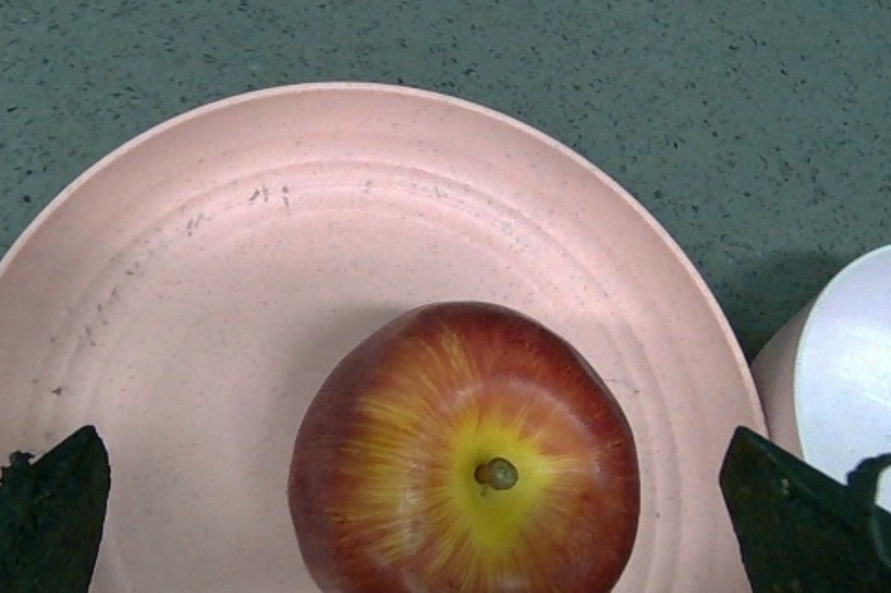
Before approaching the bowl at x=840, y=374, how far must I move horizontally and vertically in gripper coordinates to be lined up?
Right 15.9 cm / down 7.1 cm.

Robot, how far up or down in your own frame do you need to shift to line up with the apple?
Down 3.4 cm.

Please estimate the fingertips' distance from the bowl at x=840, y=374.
Roughly 21.4 cm.

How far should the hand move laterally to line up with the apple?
Right 1.6 cm.

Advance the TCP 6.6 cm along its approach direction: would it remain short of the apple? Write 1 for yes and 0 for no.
0

